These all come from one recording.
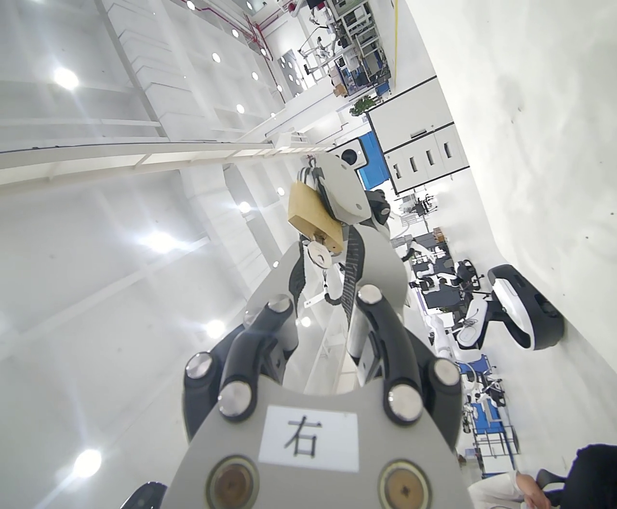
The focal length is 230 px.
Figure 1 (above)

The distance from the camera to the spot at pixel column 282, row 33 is 6.59 m.
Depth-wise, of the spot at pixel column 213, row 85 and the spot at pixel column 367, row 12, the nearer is the spot at pixel column 367, row 12.
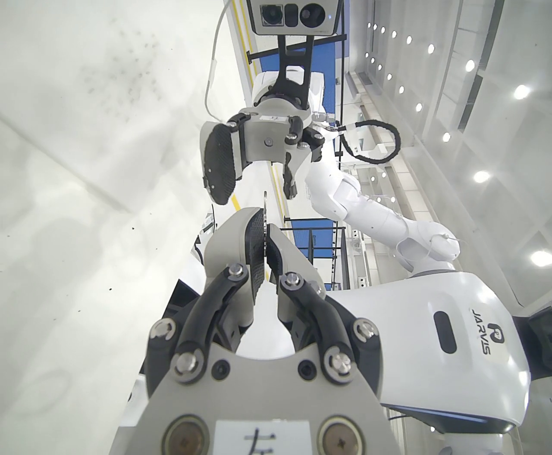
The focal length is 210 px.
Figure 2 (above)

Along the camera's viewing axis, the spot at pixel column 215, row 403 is 0.05 m out.
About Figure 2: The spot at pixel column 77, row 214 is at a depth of 0.17 m.
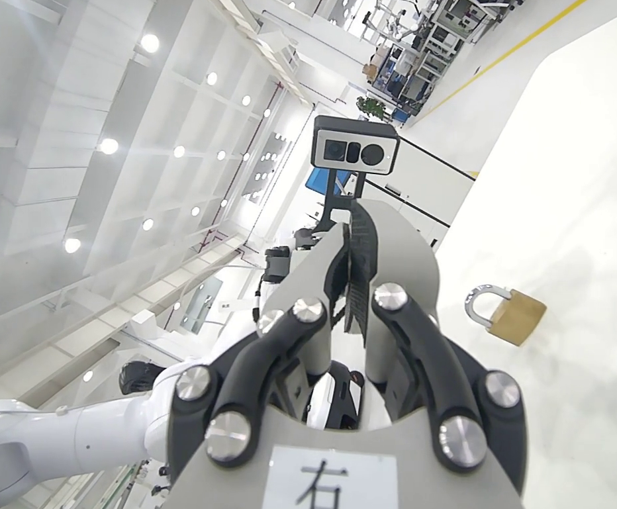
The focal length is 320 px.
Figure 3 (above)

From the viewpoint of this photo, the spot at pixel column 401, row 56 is 5.07 m away.
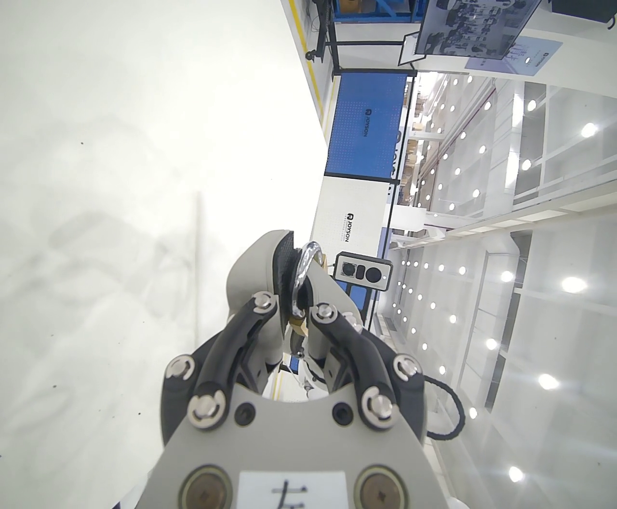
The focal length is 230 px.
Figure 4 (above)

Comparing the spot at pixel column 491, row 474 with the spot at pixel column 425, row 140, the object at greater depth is the spot at pixel column 425, row 140.
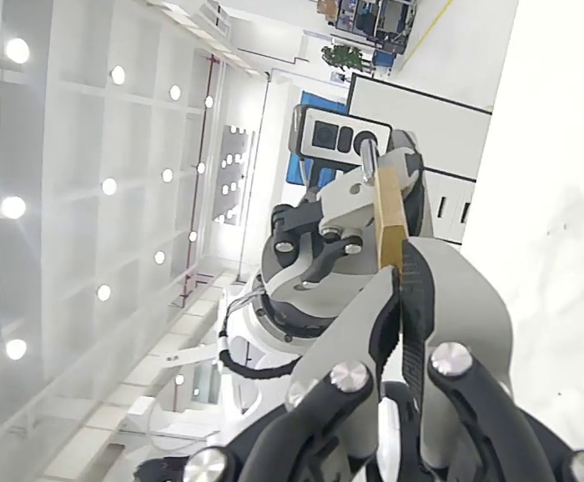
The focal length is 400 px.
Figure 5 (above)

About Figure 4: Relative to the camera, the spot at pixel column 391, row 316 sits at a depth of 6.98 m.
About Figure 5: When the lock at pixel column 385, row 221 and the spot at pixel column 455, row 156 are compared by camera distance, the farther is the spot at pixel column 455, row 156.
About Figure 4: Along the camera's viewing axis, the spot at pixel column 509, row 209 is 4.03 m out.
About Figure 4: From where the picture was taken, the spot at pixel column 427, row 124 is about 6.05 m away.
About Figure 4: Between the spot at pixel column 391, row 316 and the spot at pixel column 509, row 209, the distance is 4.14 m.
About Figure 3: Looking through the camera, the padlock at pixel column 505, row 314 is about 0.26 m away.
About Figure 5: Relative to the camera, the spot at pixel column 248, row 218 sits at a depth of 6.63 m.
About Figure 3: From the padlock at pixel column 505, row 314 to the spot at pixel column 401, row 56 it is 6.16 m.
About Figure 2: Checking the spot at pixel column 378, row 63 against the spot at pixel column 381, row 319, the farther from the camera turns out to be the spot at pixel column 378, row 63.
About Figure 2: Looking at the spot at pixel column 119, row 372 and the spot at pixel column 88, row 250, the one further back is the spot at pixel column 119, row 372.
